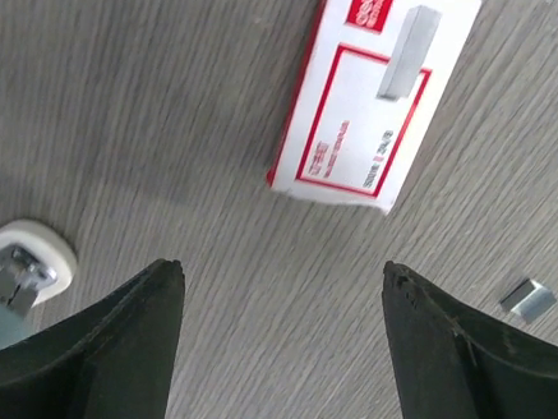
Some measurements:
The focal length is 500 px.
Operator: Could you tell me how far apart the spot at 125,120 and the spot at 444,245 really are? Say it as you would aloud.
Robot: Twelve centimetres
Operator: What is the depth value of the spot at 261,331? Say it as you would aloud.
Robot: Twenty centimetres
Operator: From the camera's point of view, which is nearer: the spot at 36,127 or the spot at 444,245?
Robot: The spot at 36,127
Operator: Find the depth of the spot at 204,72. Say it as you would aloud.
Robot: Fifteen centimetres
